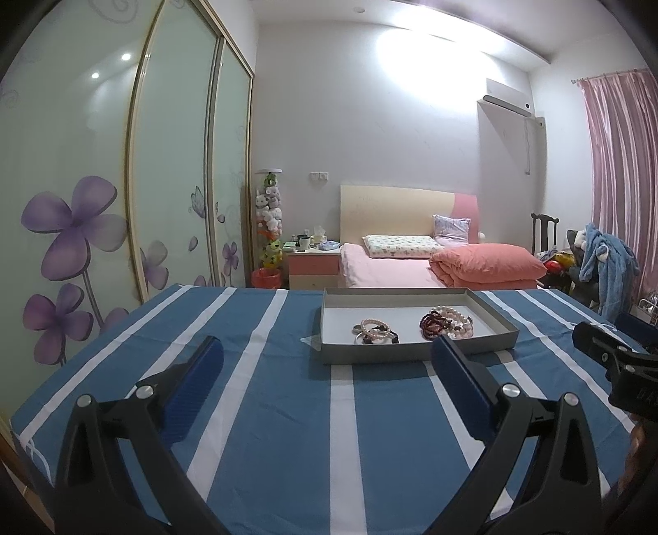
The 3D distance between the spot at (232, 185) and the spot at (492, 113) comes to 9.6 ft.
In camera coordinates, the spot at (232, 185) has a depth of 6.2 ft.
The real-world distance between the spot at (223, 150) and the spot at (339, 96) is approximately 4.2 ft.
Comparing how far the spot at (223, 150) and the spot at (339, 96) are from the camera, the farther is the spot at (339, 96).
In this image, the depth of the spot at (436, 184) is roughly 7.6 ft.
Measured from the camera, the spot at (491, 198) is 7.7 ft away.
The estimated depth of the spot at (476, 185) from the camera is 7.6 ft.
